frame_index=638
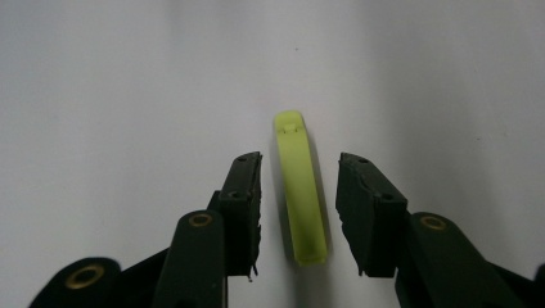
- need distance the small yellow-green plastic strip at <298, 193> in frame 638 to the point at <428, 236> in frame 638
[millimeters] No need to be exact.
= 60
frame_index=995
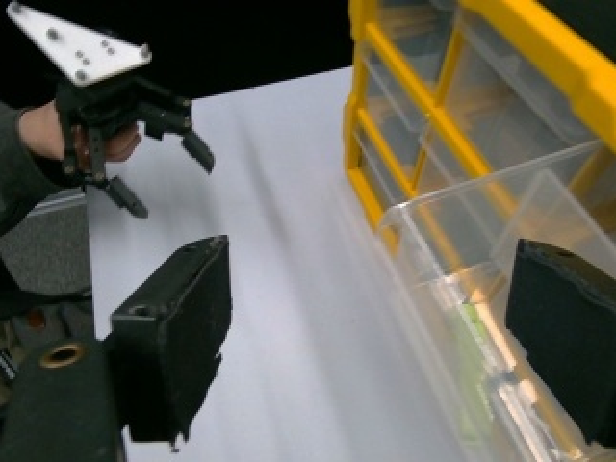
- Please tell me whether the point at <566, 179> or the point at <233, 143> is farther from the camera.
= point at <233, 143>
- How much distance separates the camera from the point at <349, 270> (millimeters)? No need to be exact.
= 478
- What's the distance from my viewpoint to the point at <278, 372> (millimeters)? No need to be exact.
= 418
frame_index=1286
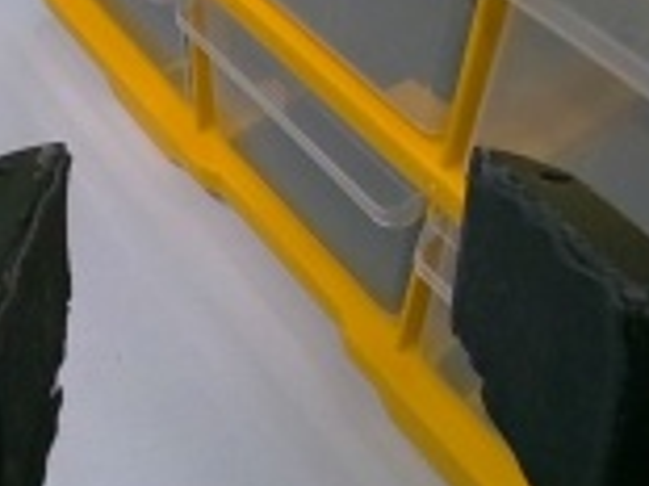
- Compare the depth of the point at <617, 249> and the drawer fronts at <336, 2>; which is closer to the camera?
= point at <617, 249>
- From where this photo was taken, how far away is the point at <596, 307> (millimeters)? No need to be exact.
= 80
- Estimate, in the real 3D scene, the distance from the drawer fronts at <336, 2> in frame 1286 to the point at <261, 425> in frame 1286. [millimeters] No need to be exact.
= 154
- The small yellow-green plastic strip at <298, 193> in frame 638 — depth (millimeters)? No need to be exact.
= 116
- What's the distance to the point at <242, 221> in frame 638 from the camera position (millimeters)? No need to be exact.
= 70
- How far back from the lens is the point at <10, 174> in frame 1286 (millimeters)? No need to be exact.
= 89
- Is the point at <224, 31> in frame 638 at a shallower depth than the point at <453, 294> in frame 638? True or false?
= false
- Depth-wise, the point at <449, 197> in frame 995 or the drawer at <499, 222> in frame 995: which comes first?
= point at <449, 197> in frame 995
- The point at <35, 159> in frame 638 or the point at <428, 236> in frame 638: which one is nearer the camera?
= point at <428, 236> in frame 638
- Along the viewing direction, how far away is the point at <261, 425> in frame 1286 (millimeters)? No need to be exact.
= 328
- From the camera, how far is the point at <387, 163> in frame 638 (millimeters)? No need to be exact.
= 128
